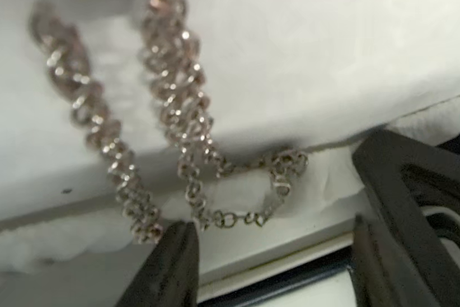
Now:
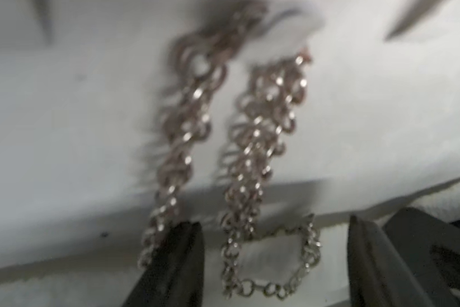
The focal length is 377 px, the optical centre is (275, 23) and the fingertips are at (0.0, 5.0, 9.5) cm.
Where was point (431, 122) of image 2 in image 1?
[385, 55]
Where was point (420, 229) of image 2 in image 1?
[391, 151]
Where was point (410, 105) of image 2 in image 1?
[352, 40]
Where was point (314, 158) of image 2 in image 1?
[263, 103]
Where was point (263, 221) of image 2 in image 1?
[230, 161]
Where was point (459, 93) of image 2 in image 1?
[407, 23]
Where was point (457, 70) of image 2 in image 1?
[394, 0]
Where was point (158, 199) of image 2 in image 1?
[105, 156]
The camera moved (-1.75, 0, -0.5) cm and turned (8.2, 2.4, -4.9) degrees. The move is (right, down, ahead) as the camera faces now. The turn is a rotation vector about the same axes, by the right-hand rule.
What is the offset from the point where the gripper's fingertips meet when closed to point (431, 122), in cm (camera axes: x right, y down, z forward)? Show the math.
In image 1: (385, 55)
Lens distortion: small
With the camera's turn undone = (385, 55) rotated by (-8.2, -2.4, 4.9) degrees = (365, 118)
Parallax in x = 365 - 431 = -66 px
Pixels from centre = 365 - 275 = 90 px
Depth = (focal length × move right - pixels from centre × move ahead) / parallax = (377 × (-1.75) - 90 × (-0.5)) / (-66) = (-659.75 - (-45)) / (-66) = -614.75 / (-66) = 9.3 cm
Right of the camera ≈ 3.9 cm
Down from the camera ≈ 2.3 cm
Offset = (right, down, depth) - fingertips = (3.9, 2.3, 9.3) - (0.0, 5.0, 9.5) = (3.9, -2.7, -0.2) cm
Is that point where the fingertips would close? no
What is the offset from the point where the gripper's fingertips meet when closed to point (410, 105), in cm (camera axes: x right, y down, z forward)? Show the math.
In image 1: (352, 40)
Lens distortion: small
With the camera's turn undone = (352, 40) rotated by (-8.2, -2.4, 4.9) degrees = (333, 100)
Parallax in x = 333 - 410 = -77 px
Pixels from centre = 333 - 275 = 58 px
Depth = (focal length × move right - pixels from centre × move ahead) / parallax = (377 × (-1.75) - 58 × (-0.5)) / (-77) = (-659.75 - (-29)) / (-77) = -630.75 / (-77) = 8.2 cm
Right of the camera = (x - centre x) × depth / focal length = (410 - 275) × 8.2 / 377 = 2.9 cm
Down from the camera = (y - centre y) × depth / focal length = (105 - 23) × 8.2 / 377 = 1.8 cm
Offset = (right, down, depth) - fingertips = (2.9, 1.8, 8.2) - (0.0, 5.0, 9.5) = (2.9, -3.2, -1.3) cm
Is that point where the fingertips would close? no
